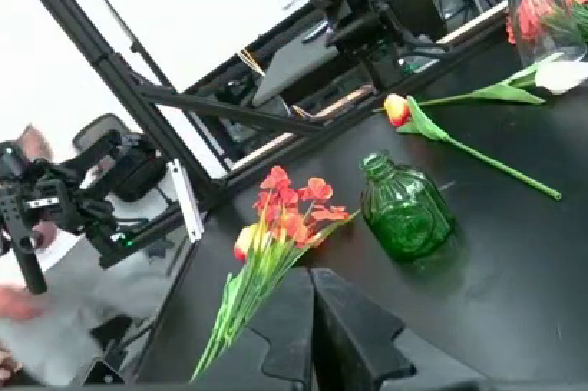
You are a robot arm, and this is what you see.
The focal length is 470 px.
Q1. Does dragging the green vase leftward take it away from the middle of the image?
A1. no

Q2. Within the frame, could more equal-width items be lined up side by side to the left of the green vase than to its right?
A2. yes

